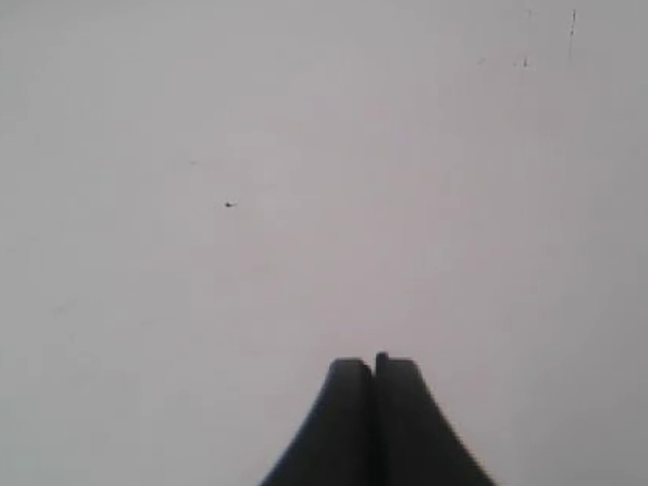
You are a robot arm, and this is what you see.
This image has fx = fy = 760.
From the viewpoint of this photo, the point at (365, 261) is 12.0in away.
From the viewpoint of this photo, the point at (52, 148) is 15.1in away.
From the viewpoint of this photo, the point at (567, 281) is 11.0in away.
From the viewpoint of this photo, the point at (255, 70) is 15.7in away.
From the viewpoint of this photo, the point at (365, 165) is 13.4in away.
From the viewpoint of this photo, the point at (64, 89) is 16.3in away.
